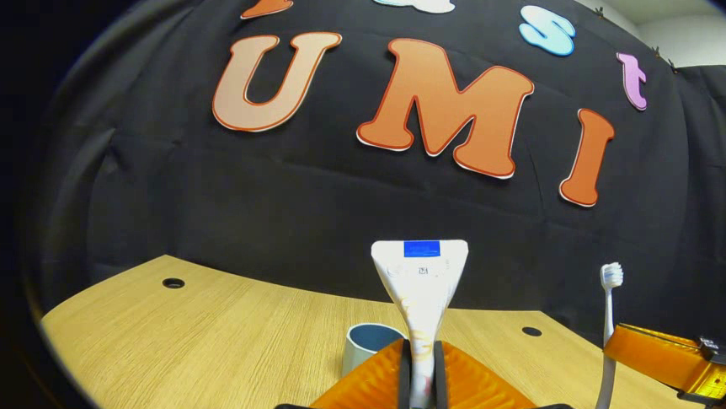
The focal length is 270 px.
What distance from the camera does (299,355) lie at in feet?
1.264

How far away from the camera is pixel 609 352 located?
163 mm

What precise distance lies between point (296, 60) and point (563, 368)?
3.432ft

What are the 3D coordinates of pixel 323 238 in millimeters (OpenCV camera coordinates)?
(-94, 88, 626)

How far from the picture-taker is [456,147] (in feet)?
1.895

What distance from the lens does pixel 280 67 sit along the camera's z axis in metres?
0.579

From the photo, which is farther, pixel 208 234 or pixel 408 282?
pixel 208 234

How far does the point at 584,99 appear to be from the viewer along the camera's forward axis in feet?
1.784

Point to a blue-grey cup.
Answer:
[368, 341]

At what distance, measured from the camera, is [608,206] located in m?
0.579

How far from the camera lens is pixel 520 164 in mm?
582

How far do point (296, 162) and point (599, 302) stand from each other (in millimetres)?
1090

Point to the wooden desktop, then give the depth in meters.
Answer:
(215, 349), 0.334 meters

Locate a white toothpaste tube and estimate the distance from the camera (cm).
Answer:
(419,282), 13.1 cm

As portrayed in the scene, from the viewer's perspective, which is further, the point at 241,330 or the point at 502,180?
the point at 502,180

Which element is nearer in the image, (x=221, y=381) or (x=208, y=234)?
(x=221, y=381)

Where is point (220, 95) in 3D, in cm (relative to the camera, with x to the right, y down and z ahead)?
(-39.4, -33.0, 59.3)

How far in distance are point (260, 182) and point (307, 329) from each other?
38.3 centimetres

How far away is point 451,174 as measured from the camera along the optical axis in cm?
59.2

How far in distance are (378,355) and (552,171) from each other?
699mm

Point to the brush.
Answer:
[608,315]
